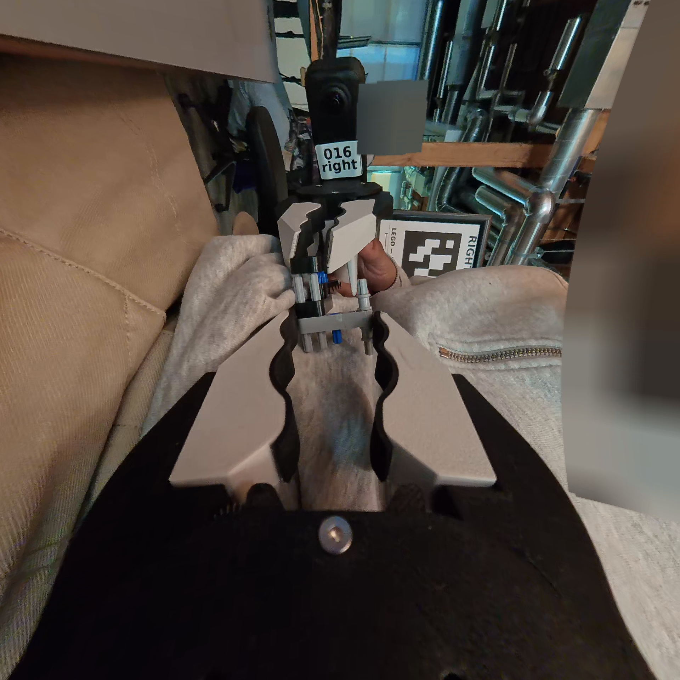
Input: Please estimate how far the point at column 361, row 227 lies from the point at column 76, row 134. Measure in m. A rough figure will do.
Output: 0.14
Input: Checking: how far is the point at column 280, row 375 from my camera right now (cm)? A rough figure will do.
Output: 10
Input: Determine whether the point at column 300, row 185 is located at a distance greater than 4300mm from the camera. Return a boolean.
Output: false
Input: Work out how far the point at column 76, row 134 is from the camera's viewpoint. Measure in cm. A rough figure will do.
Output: 12
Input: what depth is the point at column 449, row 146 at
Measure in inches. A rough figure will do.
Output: 100
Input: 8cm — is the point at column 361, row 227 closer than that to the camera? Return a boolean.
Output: false
